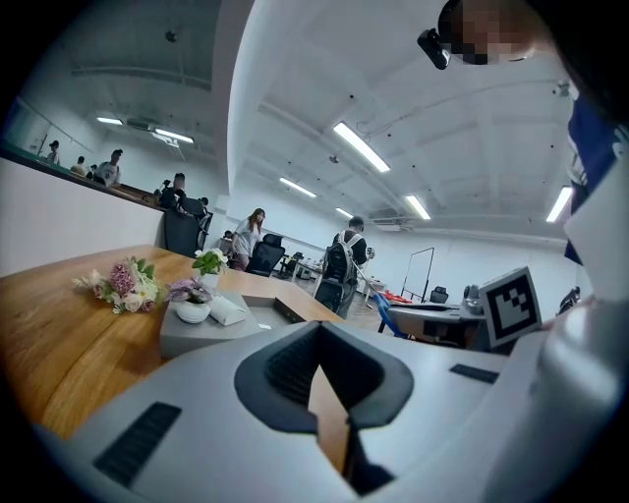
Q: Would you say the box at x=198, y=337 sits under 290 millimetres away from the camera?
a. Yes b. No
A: a. Yes
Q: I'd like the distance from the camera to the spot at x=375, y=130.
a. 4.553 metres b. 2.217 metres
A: b. 2.217 metres
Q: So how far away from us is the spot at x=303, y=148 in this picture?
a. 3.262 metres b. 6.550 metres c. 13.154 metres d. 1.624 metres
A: a. 3.262 metres
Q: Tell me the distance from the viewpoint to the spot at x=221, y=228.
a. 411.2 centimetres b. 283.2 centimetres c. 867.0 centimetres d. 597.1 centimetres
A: a. 411.2 centimetres
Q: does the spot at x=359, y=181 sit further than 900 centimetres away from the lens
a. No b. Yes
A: a. No
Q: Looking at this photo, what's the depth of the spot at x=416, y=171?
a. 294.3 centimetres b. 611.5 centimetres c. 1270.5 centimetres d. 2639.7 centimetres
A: a. 294.3 centimetres
